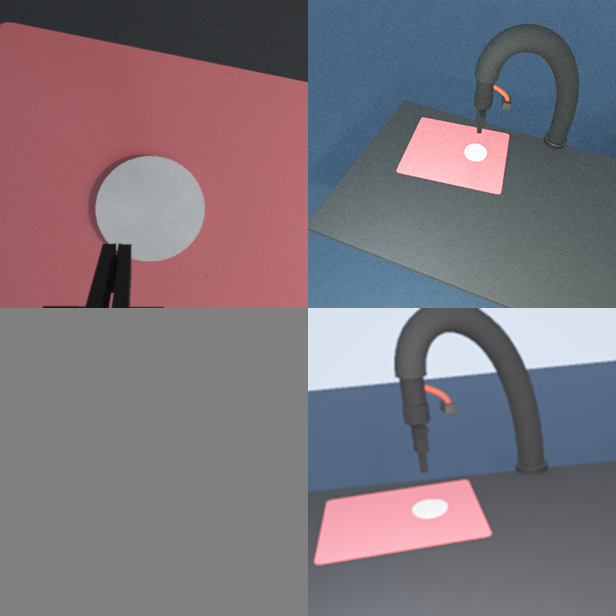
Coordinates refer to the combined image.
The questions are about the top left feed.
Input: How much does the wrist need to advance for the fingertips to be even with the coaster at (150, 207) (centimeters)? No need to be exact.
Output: 9
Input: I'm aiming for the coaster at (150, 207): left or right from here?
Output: right
